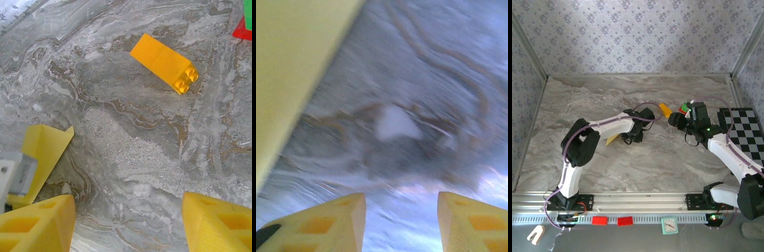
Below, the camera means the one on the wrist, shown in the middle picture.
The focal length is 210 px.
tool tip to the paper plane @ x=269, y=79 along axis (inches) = 1.4
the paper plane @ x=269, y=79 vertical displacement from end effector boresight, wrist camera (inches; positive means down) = -1.9
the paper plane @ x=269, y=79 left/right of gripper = left
